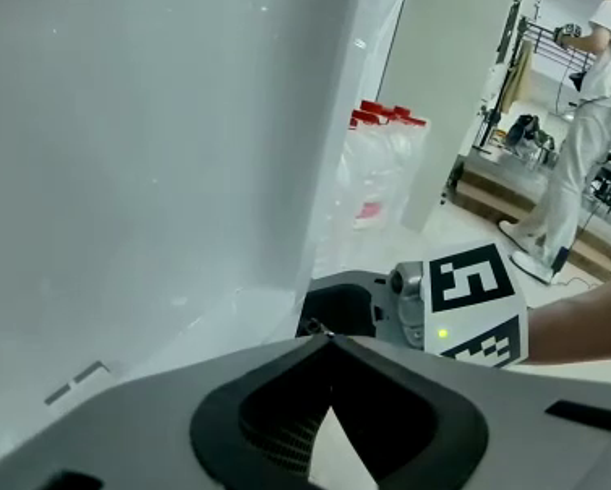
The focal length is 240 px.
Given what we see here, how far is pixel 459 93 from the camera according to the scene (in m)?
0.726

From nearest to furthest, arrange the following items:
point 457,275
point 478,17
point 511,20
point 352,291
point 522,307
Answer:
point 522,307 < point 457,275 < point 352,291 < point 478,17 < point 511,20

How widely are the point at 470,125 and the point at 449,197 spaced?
889 millimetres

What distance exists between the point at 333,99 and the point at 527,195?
81.55 inches

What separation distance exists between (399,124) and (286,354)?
2.788ft

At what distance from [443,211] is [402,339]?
4.804 ft

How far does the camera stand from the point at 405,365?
0.252ft

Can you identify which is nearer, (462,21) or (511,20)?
(462,21)

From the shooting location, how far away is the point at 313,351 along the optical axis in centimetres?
9.5

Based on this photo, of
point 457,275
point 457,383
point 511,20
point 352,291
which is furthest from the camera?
point 511,20

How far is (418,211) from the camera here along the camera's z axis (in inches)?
41.65

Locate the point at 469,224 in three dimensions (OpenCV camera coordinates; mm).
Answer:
(1001, -105, 1306)

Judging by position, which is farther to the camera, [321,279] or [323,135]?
[321,279]

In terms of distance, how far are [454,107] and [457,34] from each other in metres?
0.292

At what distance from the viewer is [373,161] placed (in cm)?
59.1

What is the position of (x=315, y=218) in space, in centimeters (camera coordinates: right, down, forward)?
(0.5, -1.5, 13.6)

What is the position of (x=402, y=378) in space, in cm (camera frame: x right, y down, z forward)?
(2.9, 4.1, 6.7)

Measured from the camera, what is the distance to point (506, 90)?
67.89 inches

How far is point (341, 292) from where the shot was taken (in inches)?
8.96

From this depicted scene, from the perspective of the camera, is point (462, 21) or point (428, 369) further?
point (462, 21)

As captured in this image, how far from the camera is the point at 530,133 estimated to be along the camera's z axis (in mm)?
2245

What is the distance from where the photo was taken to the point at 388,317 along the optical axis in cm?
19.1

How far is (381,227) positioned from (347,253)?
0.638ft
